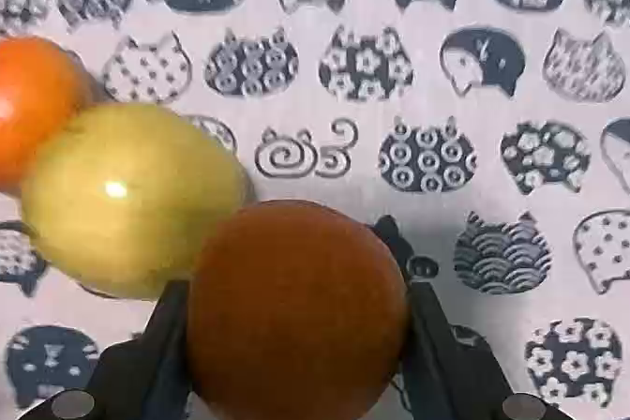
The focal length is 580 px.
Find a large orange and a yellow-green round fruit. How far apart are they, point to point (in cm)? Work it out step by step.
Large orange: pixel (17, 91), depth ~ 19.5 cm
Yellow-green round fruit: pixel (121, 196), depth ~ 17.1 cm
Gap across the image ~ 6.1 cm
Depth gap = 19.5 - 17.1 = 2.4 cm
Distance = sqrt(gap across the image**2 + depth gap**2) = sqrt(6.1**2 + 2.4**2) = 6.6 cm
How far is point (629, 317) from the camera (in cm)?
19.9
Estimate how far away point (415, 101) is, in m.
0.247
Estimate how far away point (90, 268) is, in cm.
17.4
